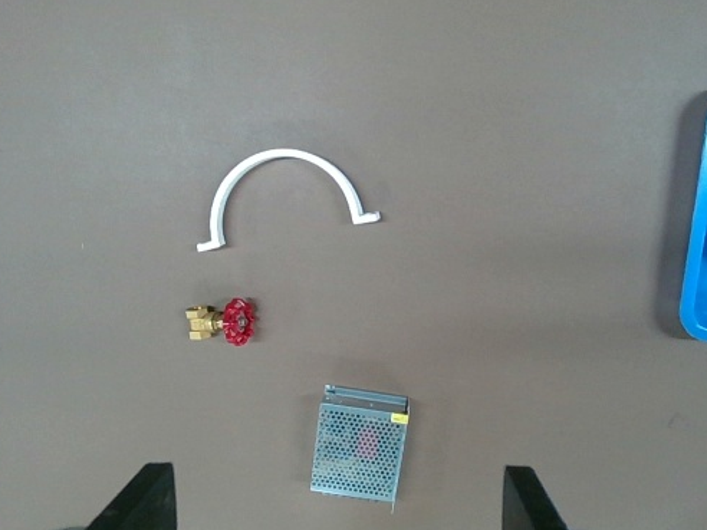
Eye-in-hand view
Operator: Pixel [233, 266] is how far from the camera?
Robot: The camera sees pixel [233, 266] at a depth of 63.4 cm.
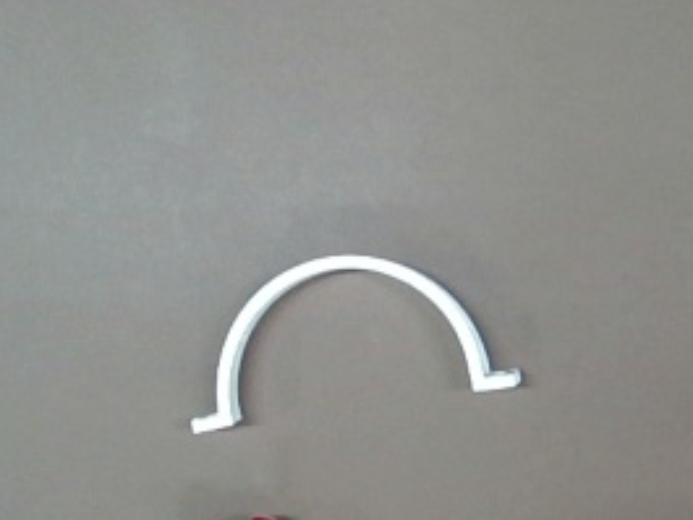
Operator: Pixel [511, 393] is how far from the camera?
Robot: The camera sees pixel [511, 393] at a depth of 61.1 cm.
